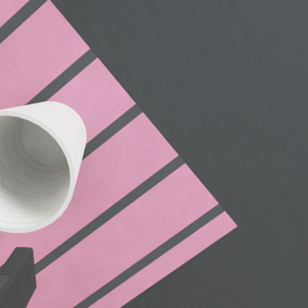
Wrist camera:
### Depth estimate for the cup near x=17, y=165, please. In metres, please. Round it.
Depth: 0.36 metres.

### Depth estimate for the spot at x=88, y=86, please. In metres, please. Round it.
Depth: 0.36 metres.

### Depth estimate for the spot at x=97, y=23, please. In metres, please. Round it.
Depth: 0.35 metres.

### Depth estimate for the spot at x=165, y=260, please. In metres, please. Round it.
Depth: 0.41 metres.

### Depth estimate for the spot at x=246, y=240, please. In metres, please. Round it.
Depth: 0.40 metres.

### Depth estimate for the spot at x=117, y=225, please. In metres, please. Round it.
Depth: 0.40 metres.

